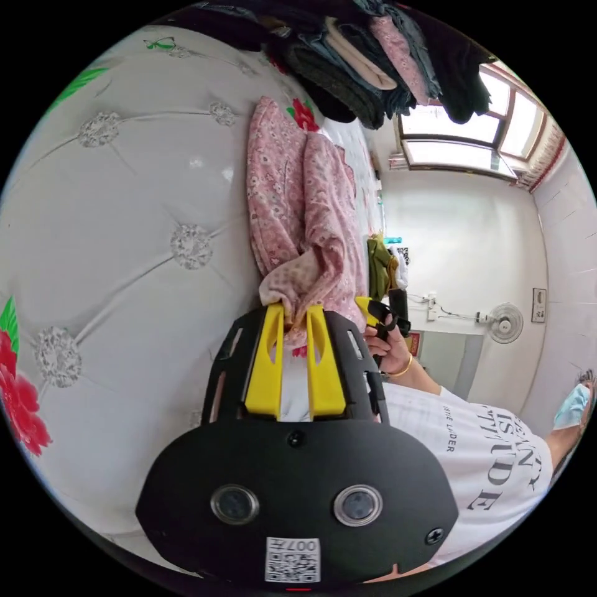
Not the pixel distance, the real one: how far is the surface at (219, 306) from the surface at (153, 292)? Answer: about 5.8 centimeters
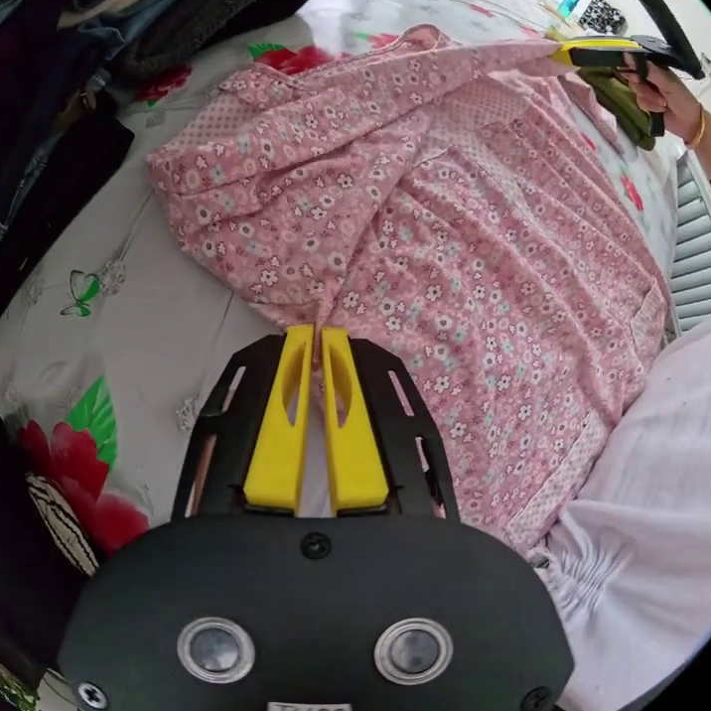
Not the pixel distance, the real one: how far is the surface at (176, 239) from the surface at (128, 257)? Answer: about 5.5 centimeters
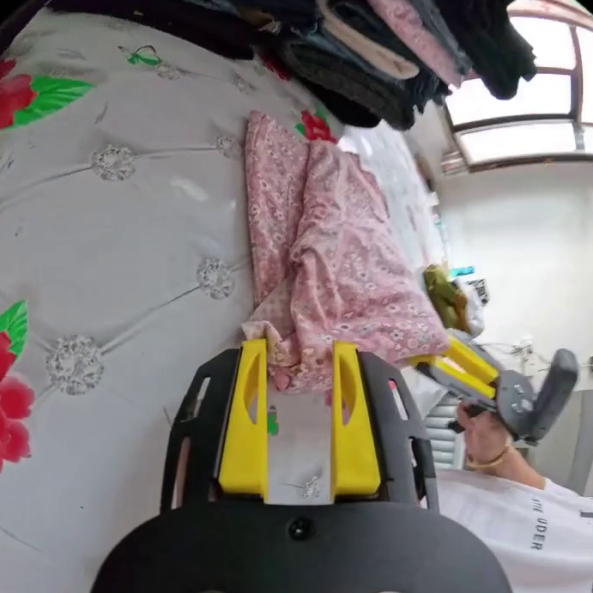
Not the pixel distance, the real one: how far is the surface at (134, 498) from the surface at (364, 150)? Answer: about 84.3 centimeters
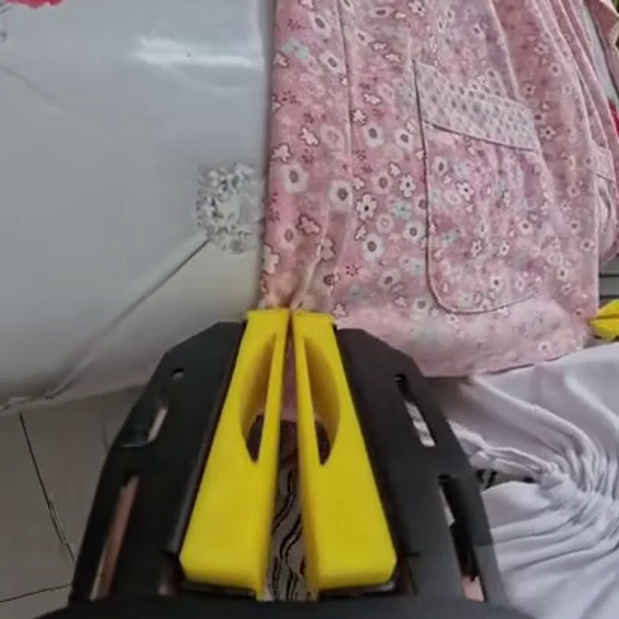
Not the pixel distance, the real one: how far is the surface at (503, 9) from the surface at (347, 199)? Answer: about 31.4 centimeters
